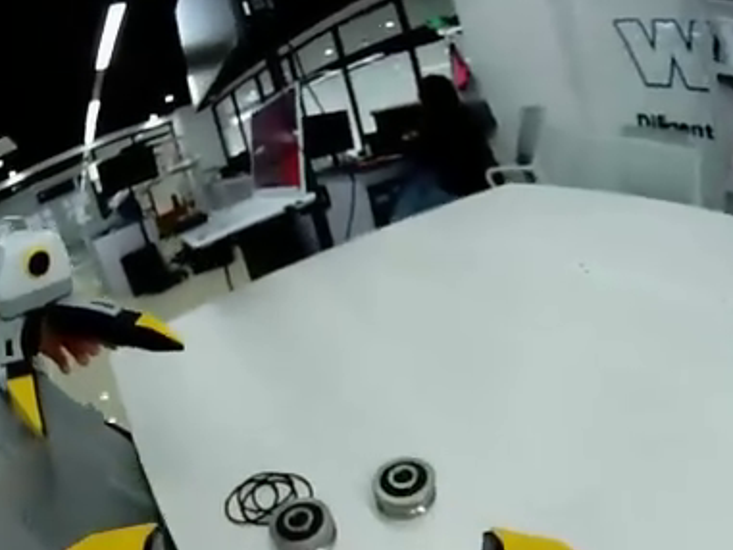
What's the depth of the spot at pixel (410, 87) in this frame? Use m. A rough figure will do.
3.18
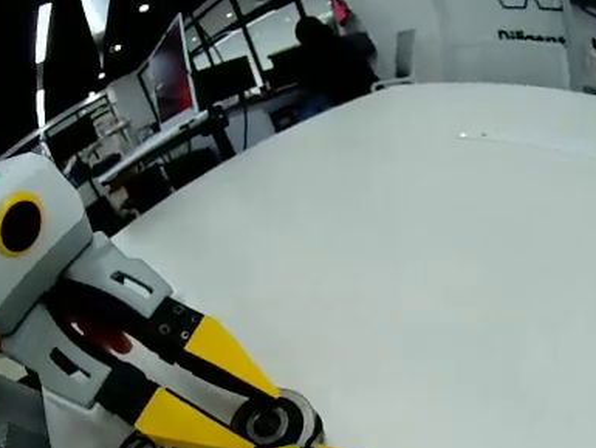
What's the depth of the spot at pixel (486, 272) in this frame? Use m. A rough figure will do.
0.18
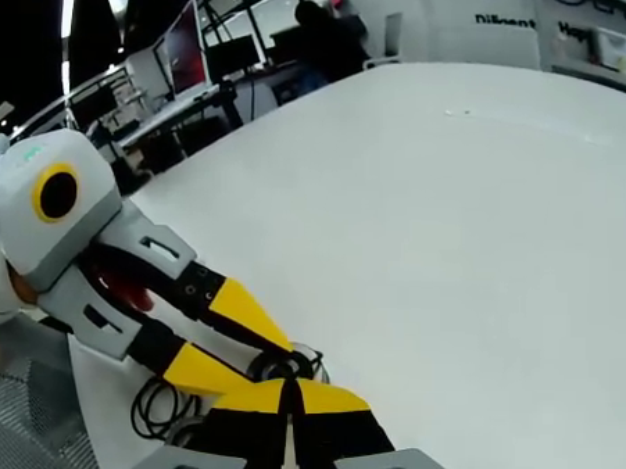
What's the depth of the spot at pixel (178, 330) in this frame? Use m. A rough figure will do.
0.20
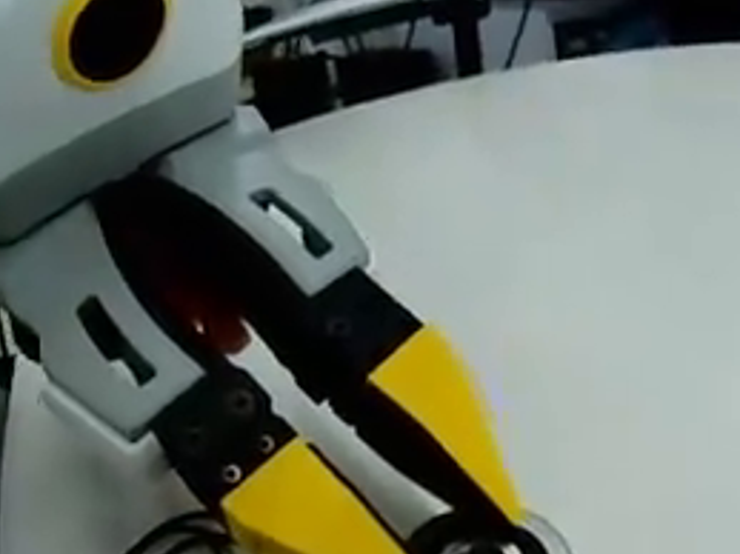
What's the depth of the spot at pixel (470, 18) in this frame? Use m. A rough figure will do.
0.71
